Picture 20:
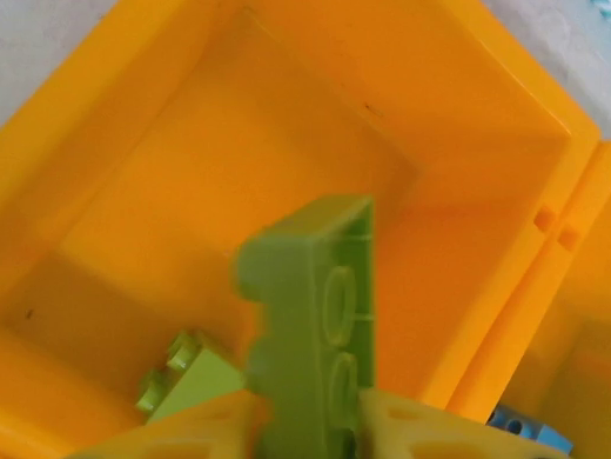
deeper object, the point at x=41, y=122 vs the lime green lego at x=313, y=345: the point at x=41, y=122
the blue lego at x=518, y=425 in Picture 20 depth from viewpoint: 192 mm
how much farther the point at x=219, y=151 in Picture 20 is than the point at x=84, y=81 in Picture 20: 83 mm
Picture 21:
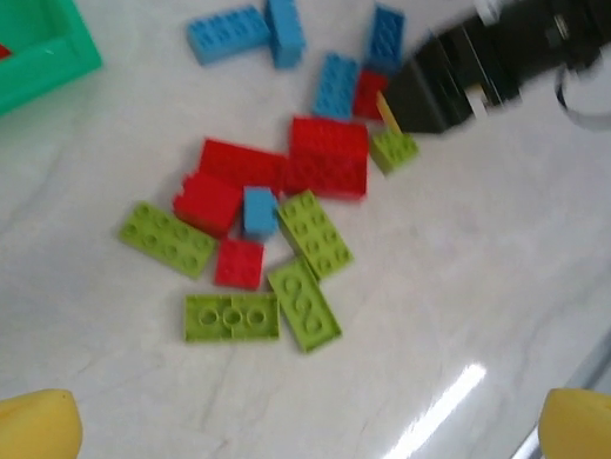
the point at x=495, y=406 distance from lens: 352 mm
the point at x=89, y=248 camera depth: 324 mm
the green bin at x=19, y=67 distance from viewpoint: 311 mm
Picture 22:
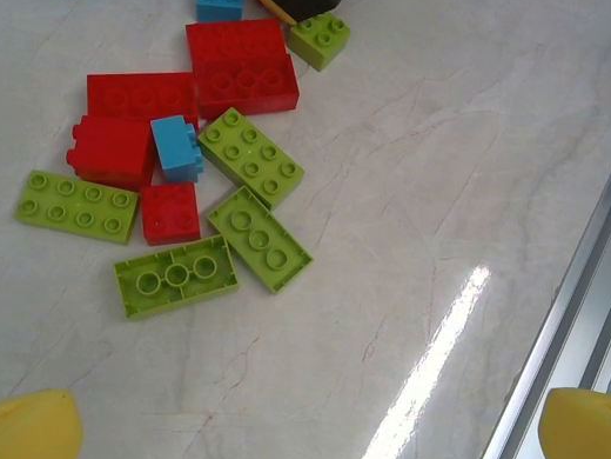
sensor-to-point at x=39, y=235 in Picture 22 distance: 271 mm
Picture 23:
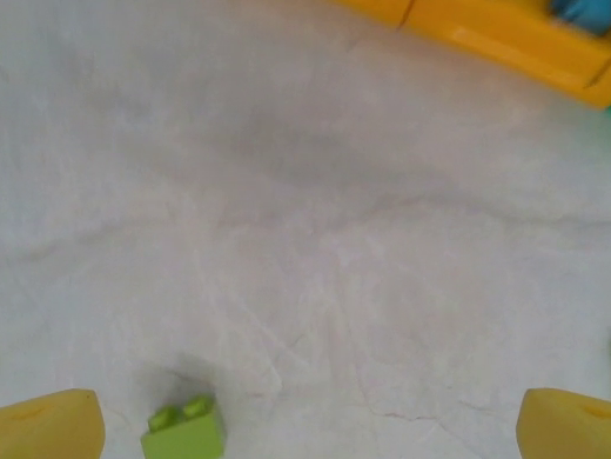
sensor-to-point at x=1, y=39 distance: 246 mm
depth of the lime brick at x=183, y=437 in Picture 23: 196 mm
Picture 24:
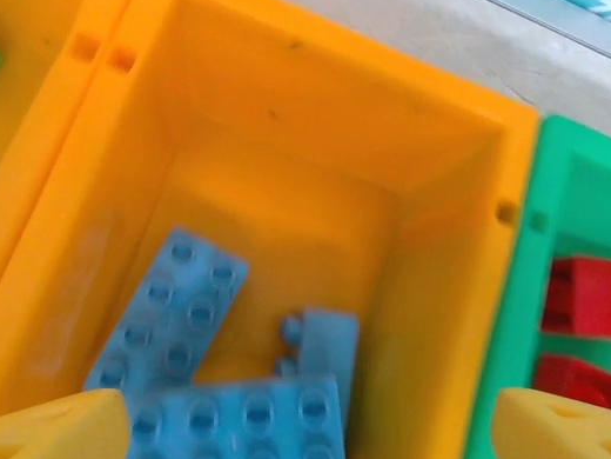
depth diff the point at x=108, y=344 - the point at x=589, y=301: -26 mm
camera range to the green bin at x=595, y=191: 154 mm
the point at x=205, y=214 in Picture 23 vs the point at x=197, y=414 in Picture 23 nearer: the point at x=197, y=414 in Picture 23
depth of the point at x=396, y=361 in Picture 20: 132 mm
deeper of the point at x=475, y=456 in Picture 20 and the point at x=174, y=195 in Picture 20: the point at x=174, y=195 in Picture 20
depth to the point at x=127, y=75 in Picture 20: 99 mm
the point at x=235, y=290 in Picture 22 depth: 281 mm
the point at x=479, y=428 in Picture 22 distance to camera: 282 mm
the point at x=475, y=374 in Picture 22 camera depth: 292 mm
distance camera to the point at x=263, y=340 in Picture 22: 275 mm
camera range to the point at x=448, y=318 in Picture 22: 299 mm
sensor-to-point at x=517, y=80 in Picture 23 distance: 278 mm
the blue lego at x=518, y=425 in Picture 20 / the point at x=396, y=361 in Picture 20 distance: 98 mm
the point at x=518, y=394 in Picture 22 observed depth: 293 mm
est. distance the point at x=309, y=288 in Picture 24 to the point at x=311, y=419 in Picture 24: 64 mm
